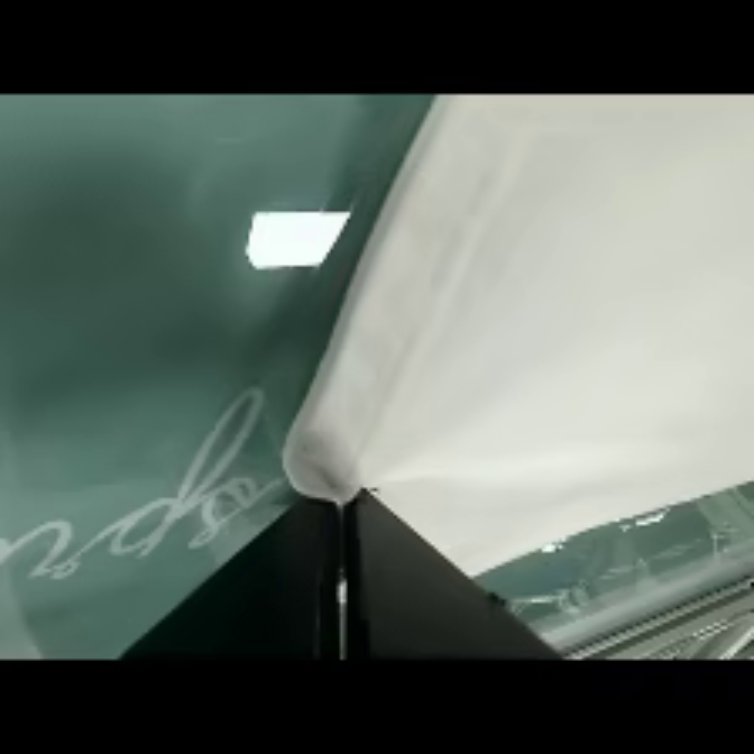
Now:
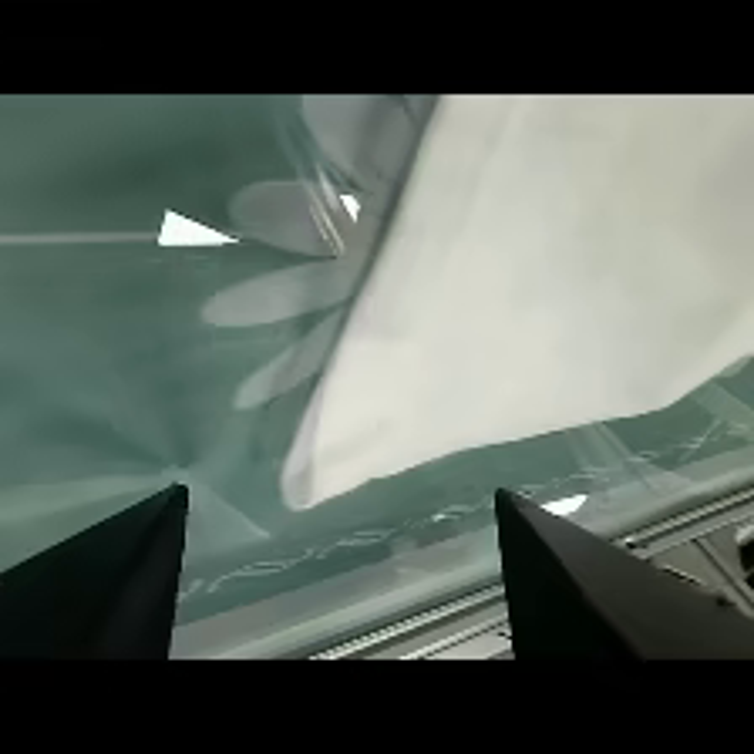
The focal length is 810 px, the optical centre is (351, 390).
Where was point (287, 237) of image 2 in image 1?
moved
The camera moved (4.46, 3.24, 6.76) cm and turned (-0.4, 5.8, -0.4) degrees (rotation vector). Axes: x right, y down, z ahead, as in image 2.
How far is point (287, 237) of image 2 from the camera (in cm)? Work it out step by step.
Match in image 1: it moved, so can't triangulate
Depth ≈ 14.7 cm
